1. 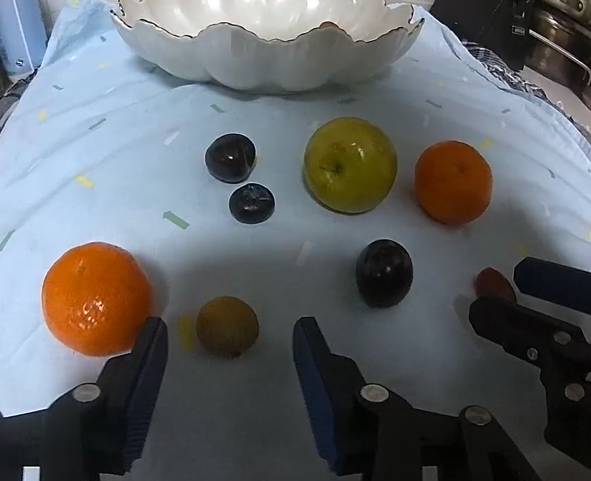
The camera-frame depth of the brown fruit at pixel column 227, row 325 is 0.124 metres.
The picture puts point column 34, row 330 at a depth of 0.119 metres.
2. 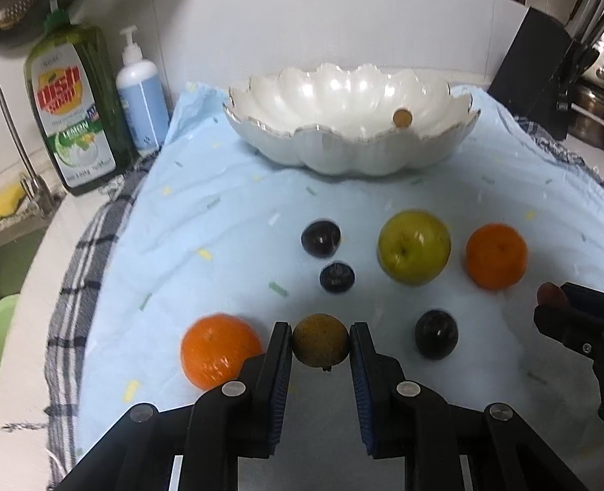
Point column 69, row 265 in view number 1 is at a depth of 0.110 metres.
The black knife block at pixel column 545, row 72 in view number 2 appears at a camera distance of 0.322 metres.
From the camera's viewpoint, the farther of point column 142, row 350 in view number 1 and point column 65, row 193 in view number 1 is point column 65, row 193 in view number 1.
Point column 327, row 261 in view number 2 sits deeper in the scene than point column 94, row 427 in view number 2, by 0.088 metres.
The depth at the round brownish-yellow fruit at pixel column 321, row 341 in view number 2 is 0.109 metres.
